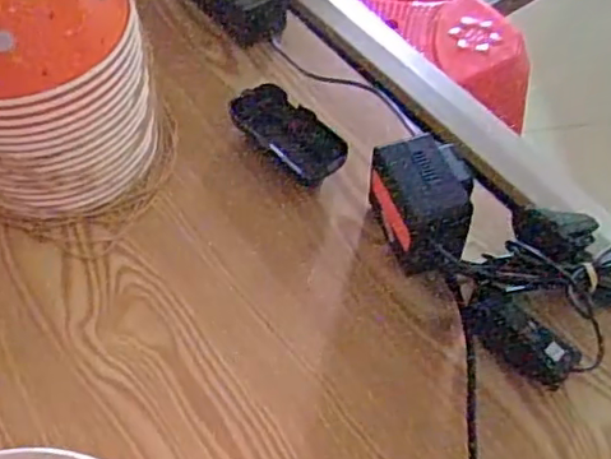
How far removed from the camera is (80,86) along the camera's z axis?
0.511 m

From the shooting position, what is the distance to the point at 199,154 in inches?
24.73

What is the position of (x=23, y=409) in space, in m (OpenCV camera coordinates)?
(-0.188, 0.120, 0.501)

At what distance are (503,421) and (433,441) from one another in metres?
0.048

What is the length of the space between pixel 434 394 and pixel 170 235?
0.757ft

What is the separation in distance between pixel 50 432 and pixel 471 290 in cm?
29.7

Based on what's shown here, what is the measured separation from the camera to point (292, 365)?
525 mm

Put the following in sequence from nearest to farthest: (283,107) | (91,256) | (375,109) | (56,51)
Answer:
(56,51) < (91,256) < (283,107) < (375,109)

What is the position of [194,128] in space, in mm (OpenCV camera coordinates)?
(-95, -87, 642)

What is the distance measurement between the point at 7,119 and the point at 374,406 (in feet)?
1.033

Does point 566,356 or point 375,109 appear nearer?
point 566,356

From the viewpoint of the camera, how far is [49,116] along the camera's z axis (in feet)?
1.675

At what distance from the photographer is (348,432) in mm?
500

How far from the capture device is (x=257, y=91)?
0.637 metres

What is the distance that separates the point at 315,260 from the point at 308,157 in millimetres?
92

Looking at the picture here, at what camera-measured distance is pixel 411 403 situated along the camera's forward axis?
51.0 cm

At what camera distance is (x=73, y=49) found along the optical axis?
19.27 inches

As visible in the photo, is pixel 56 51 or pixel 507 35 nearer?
pixel 56 51

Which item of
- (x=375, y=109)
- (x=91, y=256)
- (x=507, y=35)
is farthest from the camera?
(x=507, y=35)

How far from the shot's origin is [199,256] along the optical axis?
0.574 metres

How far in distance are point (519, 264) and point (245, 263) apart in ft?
0.656

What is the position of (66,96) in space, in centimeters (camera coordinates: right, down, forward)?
(-16.1, -9.0, 50.6)

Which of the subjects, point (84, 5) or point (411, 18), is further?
point (411, 18)
